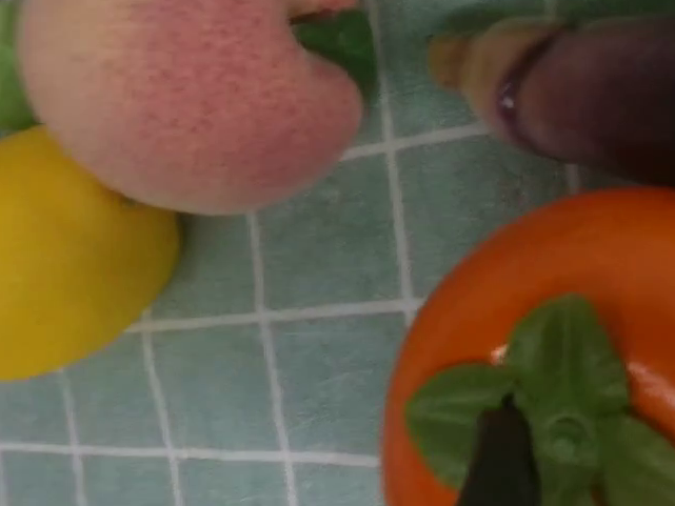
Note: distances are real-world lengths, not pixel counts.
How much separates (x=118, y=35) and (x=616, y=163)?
94 mm

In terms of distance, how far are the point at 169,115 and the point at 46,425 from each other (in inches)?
7.06

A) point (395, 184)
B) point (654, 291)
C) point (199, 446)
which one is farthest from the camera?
point (199, 446)

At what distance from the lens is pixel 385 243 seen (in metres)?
0.23

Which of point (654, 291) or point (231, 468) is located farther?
point (231, 468)

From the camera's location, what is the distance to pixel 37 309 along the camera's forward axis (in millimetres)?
242

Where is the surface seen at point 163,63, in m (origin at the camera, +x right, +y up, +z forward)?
(-0.032, 0.035, 0.181)

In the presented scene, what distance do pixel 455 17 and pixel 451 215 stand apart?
0.04 metres

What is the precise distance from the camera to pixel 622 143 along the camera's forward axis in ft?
0.53

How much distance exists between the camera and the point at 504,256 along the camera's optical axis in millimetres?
154

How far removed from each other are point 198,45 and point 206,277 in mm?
104

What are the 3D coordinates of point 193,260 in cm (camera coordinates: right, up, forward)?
(-4.1, -0.2, 27.7)

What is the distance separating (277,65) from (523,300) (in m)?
0.07

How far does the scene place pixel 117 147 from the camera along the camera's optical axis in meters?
0.19

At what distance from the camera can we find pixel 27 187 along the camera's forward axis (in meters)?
0.24

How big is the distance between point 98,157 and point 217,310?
0.09m

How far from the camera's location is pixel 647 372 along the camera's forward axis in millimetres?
137

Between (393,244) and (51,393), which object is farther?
(51,393)

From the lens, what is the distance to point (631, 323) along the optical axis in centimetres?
13.8

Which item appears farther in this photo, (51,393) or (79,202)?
(51,393)

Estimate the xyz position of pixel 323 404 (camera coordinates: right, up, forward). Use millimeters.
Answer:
(-4, -40, 253)

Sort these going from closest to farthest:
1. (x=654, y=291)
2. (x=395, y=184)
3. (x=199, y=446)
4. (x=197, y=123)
1. (x=654, y=291)
2. (x=197, y=123)
3. (x=395, y=184)
4. (x=199, y=446)

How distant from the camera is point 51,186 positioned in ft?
0.78
